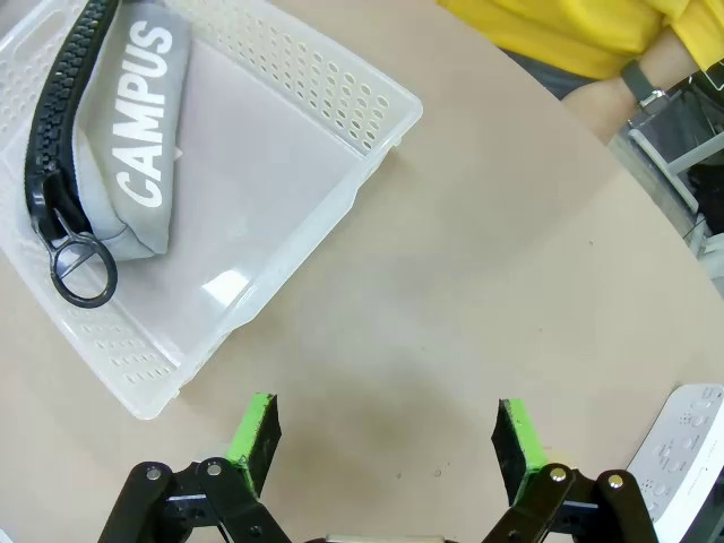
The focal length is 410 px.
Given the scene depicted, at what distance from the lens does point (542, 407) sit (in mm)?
264

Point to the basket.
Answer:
(283, 261)

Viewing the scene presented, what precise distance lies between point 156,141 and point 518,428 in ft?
0.86

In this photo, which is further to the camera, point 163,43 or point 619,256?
point 619,256

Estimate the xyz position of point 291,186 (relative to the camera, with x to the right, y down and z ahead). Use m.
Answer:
(-0.048, -0.063, 0.266)

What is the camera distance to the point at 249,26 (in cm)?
22.6

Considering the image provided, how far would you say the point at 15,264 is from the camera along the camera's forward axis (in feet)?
0.55

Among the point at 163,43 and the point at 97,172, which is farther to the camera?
the point at 163,43

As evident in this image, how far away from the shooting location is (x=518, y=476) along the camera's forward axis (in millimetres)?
100

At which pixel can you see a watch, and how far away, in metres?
(638, 84), 0.339 metres

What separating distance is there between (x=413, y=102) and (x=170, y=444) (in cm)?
25.3

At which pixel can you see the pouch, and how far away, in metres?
(140, 171), 0.228 metres

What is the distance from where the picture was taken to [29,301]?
9.13 inches

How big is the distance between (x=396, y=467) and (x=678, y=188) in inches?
60.12

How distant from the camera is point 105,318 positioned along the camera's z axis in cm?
21.6

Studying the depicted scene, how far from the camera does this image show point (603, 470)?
0.27m

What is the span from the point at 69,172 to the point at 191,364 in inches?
4.95

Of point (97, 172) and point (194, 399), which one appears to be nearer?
point (97, 172)

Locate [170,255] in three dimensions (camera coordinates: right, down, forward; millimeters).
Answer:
(-127, -17, 250)

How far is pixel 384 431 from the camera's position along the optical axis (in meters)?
0.25
